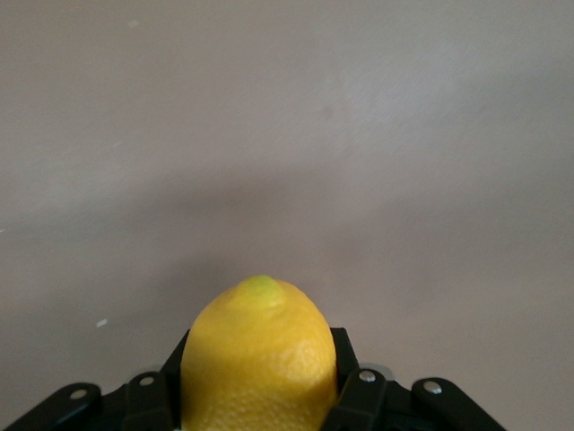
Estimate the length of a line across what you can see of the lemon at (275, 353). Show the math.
True span ≈ 5.3 cm
Edges: (183, 353), (334, 353)
Span in the image = 334 - 183 = 151 px
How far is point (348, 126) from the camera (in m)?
0.23
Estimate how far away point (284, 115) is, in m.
0.23
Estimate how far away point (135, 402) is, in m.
0.10
